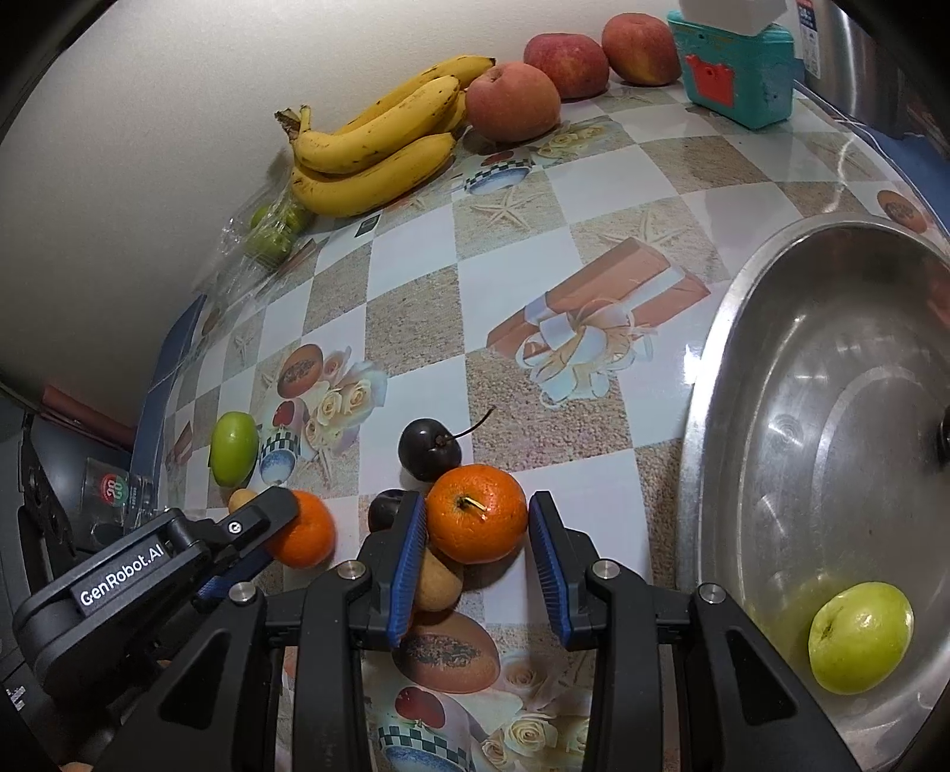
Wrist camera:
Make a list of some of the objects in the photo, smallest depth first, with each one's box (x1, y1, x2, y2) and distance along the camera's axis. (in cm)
dark cherry: [368, 489, 406, 533], 13.2 cm
dark cherry: [398, 407, 494, 482], 14.4 cm
yellow banana bunch: [292, 76, 460, 174], 22.5 cm
yellow banana bunch: [291, 133, 455, 217], 25.1 cm
clear plastic bag: [199, 175, 314, 308], 28.8 cm

